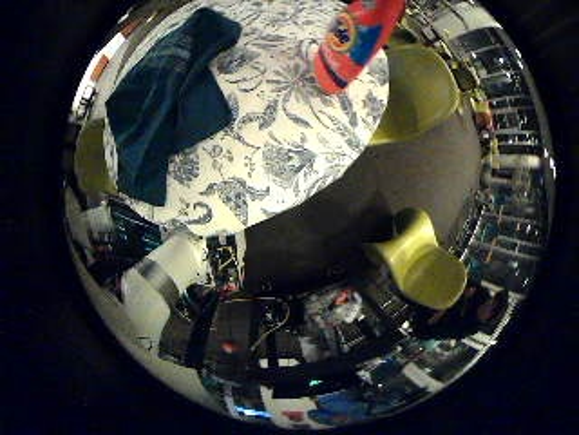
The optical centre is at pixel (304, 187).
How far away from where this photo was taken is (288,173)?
229 millimetres

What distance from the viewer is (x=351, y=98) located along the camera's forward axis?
0.249m

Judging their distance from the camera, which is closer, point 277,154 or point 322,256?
point 277,154

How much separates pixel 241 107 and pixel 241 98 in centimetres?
1.8

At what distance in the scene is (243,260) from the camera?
2.649 ft

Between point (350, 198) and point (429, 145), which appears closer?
point (350, 198)

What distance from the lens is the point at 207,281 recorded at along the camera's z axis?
0.790ft

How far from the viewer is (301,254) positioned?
1.148 meters

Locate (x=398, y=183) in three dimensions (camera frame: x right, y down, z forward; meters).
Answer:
(1.040, 0.025, 1.384)

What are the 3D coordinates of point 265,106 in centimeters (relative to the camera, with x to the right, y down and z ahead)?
(-7.5, -13.2, 21.2)

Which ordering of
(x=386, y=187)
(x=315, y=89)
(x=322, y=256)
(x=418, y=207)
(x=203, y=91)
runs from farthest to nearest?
(x=418, y=207) → (x=386, y=187) → (x=322, y=256) → (x=315, y=89) → (x=203, y=91)

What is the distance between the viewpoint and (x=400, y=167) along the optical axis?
138.3cm

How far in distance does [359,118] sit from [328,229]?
3.615ft

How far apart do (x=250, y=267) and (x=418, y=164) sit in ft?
7.364

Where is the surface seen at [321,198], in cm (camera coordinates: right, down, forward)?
(11.2, 14.3, 116.8)

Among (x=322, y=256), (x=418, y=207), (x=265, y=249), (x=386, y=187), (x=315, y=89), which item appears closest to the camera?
(x=315, y=89)

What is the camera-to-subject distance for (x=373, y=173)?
4.235 feet

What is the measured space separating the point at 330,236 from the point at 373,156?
89.0 centimetres

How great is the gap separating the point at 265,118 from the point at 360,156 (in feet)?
3.906

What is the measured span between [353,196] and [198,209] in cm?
122.8

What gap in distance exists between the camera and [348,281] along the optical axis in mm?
1034

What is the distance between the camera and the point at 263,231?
106.1 cm
